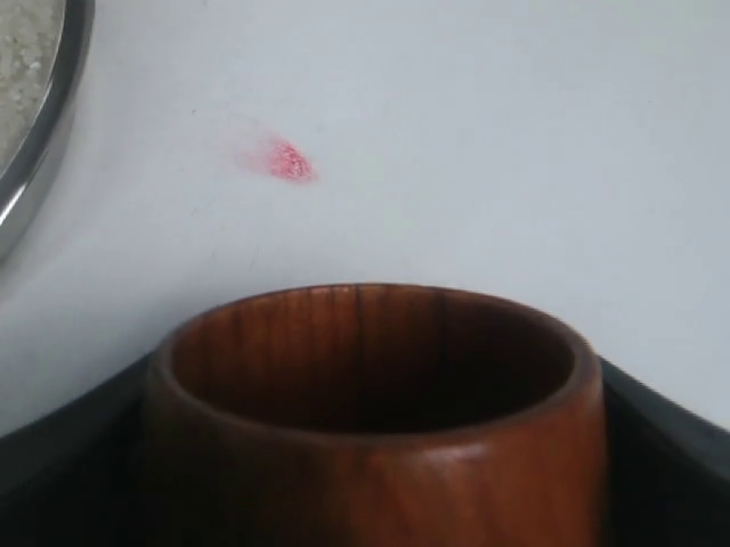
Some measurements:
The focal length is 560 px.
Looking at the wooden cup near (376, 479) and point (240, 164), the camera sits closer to the wooden cup near (376, 479).
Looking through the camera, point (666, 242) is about 16.1 cm away.
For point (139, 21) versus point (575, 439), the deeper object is point (139, 21).
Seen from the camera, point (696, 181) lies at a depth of 16.8 cm.
